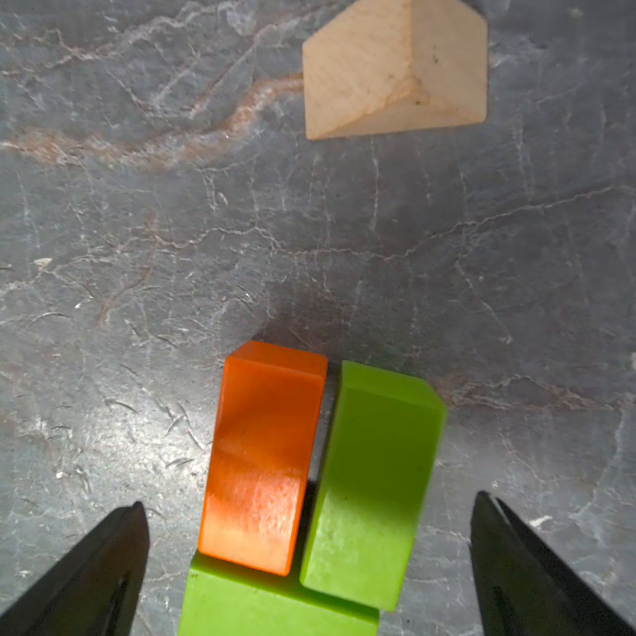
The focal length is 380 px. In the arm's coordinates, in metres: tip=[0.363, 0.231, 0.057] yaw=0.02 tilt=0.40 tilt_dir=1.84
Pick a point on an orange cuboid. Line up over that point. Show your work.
Orange cuboid: at (261, 459)
Where the gripper would land: (318, 528)
Gap right in the picture ≈ -0.016 m
Gap up in the picture ≈ 0.016 m
Picture right, in the arm's axes = (cos(yaw), sin(yaw)) = (cos(0.02), sin(0.02)) = (1.000, 0.020)
Picture up, in the arm's axes = (-sin(yaw), cos(yaw)) = (-0.020, 1.000)
Move = gap right × picture right + gap up × picture up = -0.016 × (1.000, 0.020) + 0.016 × (-0.020, 1.000) = (-0.016, 0.016) m
New position = tip + move = (0.363, 0.231) + (-0.016, 0.016) = (0.347, 0.247) m
Length of the move = √((-0.016)² + 0.016²) = 0.023 m
Lined up before the move (within 0.02 m)? 0.023 ≥ 0.02, so no
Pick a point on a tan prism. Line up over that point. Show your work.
Tan prism: at (395, 71)
Where the gripper would land: (318, 528)
Gap right in the picture ≈ 0.019 m
Gap up in the picture ≈ 0.114 m
Picture right, in the arm's axes = (cos(yaw), sin(yaw)) = (cos(0.02), sin(0.02)) = (1.000, 0.020)
Picture up, in the arm's axes = (-sin(yaw), cos(yaw)) = (-0.020, 1.000)
Move = gap right × picture right + gap up × picture up = 0.019 × (1.000, 0.020) + 0.114 × (-0.020, 1.000) = (0.017, 0.114) m
New position = tip + move = (0.363, 0.231) + (0.017, 0.114) = (0.380, 0.345) m
Length of the move = √(0.017² + 0.114²) = 0.115 m
Lined up before the move (within 0.02 m)? 0.115 ≥ 0.02, so no
